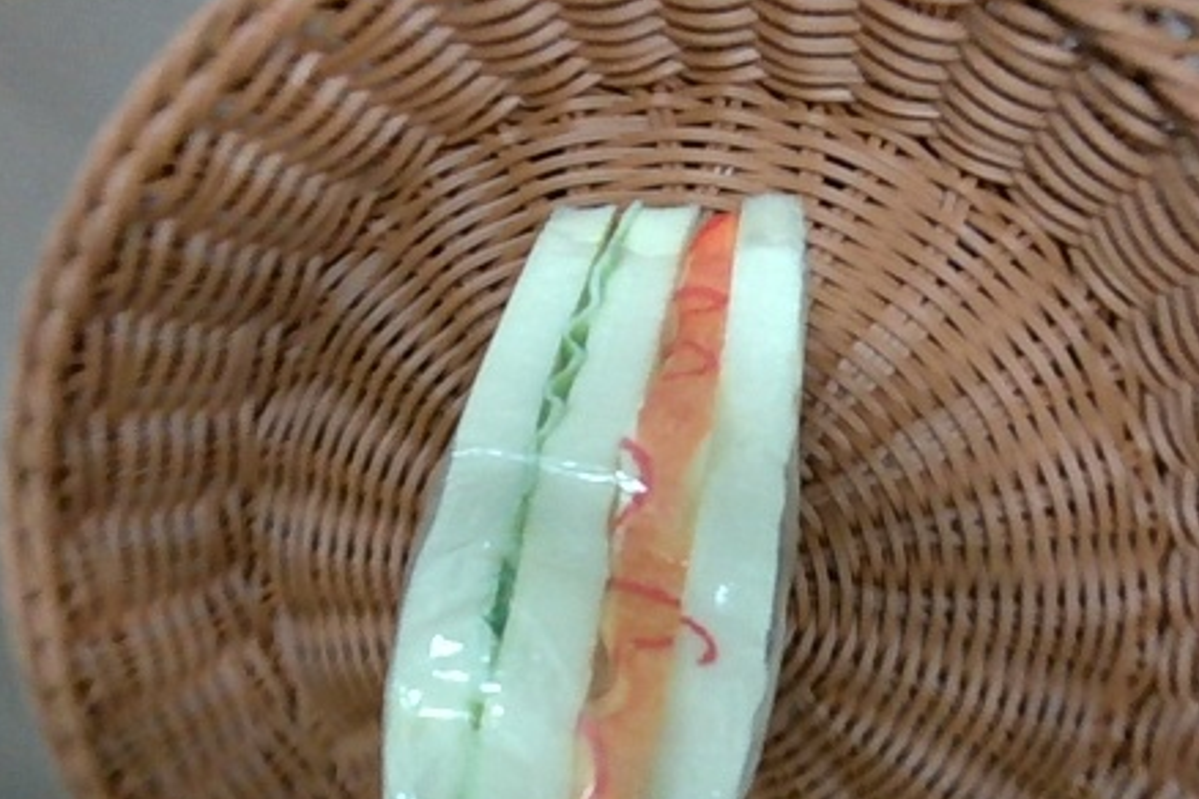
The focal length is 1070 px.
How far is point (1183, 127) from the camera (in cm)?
17.9
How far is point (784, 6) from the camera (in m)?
0.20
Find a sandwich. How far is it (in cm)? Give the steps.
Location: (606, 638)
Endpoints: (406, 583), (774, 653)
Span in the image = √((774 - 406)² + (653 - 583)²) = 375 px
True span ≈ 5.2 cm
Distance from the camera = focal length · true span / span in the image = 1070 · 5.2 / 375 = 14.8 cm
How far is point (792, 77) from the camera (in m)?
0.22
